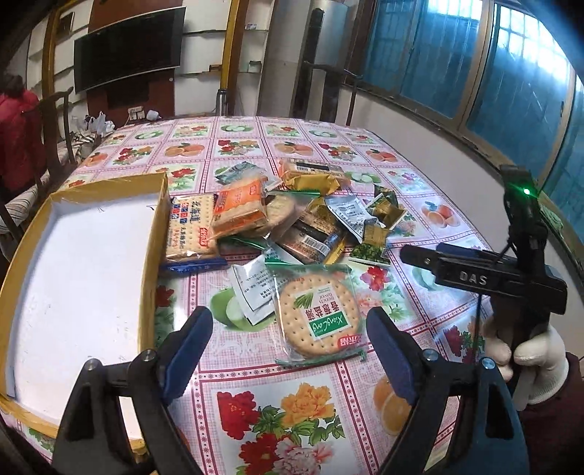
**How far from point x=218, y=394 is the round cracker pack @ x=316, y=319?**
3.9 inches

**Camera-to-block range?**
Not in frame

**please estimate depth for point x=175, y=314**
7.0 inches

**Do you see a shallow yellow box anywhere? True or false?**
True

